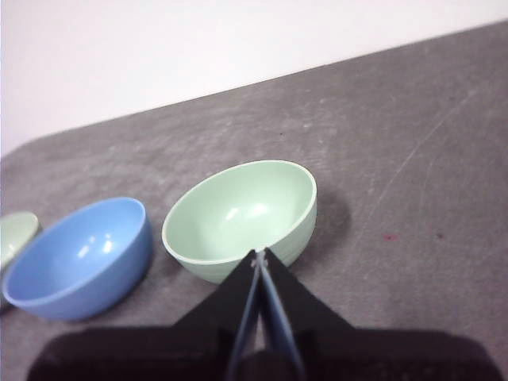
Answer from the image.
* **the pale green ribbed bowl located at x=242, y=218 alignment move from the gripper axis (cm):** 1.7 left, 8.5 down
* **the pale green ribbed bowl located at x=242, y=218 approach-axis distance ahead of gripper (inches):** 8.2
